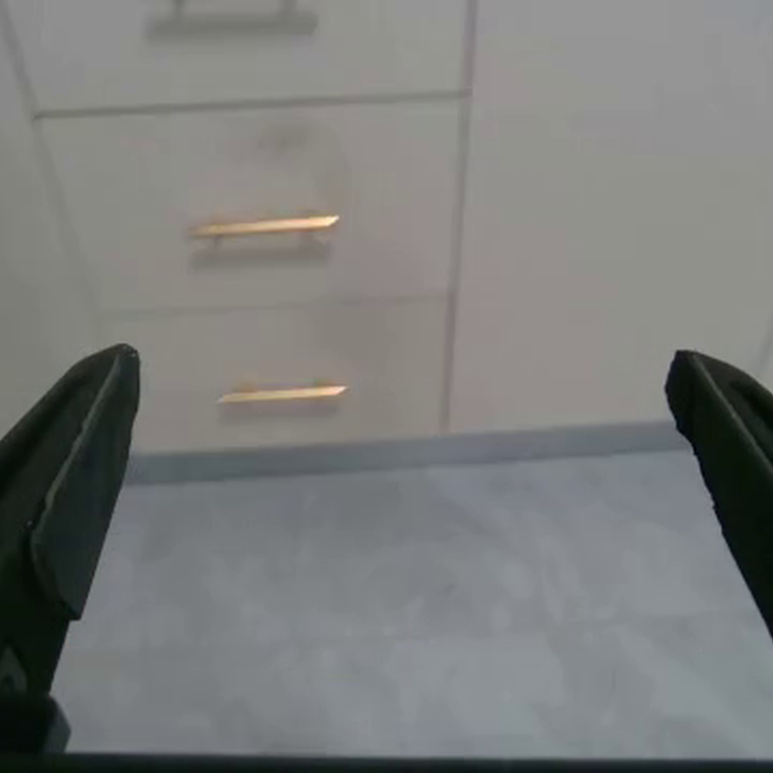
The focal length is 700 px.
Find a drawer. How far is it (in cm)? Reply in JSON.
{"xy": [157, 172], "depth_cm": 68.2}
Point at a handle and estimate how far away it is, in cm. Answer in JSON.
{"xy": [310, 224], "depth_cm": 71.8}
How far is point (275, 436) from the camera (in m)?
0.93
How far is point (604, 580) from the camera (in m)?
0.88
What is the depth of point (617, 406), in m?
0.96
